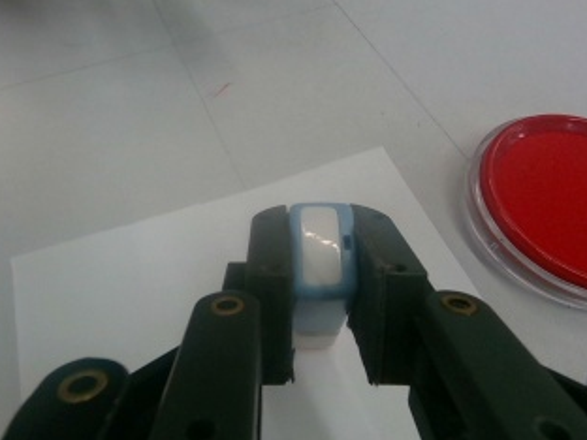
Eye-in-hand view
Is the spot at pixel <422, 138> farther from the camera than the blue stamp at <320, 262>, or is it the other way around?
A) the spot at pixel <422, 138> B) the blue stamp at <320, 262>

A) the spot at pixel <422, 138>

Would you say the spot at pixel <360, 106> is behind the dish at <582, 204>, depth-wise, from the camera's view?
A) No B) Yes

B) Yes

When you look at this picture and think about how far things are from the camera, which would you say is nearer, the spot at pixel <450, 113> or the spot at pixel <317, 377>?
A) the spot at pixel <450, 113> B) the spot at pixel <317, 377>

B) the spot at pixel <317, 377>

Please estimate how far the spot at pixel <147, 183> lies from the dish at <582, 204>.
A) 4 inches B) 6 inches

B) 6 inches

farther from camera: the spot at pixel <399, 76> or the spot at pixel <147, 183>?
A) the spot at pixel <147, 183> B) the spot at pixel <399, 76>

B) the spot at pixel <399, 76>

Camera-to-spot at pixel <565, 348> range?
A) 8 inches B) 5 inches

B) 5 inches

